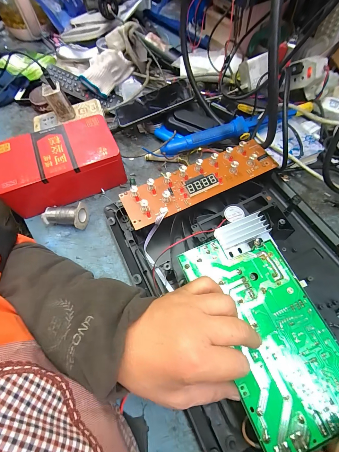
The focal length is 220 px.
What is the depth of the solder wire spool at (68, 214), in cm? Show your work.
Edges: (42, 213), (88, 221)
Actual size ≈ 8.0 cm
Apparent size = √((88 - 42)² + (221 - 213)²) = 47 px
Distance from the camera = focal length × actual size / apparent size = 220 × 8.0 / 47 = 37.4 cm
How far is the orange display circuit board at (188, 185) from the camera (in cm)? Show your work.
Edges: (126, 212), (264, 150)
Actual size ≈ 23.9 cm
Apparent size = √((264 - 126)² + (212 - 150)²) = 151 px
Distance from the camera = focal length × actual size / apparent size = 220 × 23.9 / 151 = 34.8 cm
